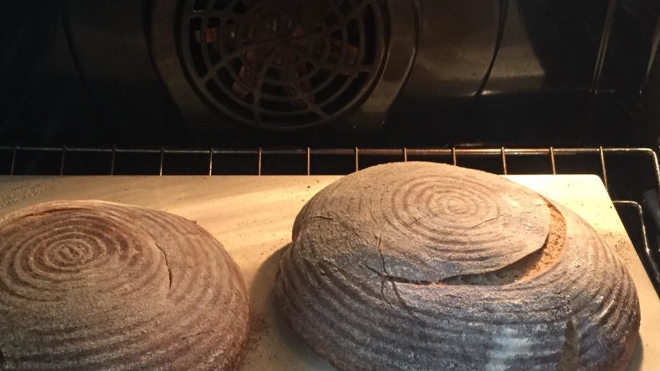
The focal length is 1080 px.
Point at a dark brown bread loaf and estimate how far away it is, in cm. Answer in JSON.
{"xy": [458, 292], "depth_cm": 63.5}
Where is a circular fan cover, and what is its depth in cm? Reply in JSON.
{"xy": [282, 33], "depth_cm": 75.8}
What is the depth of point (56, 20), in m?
0.763
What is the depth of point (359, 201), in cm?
70.0
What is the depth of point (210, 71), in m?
0.776
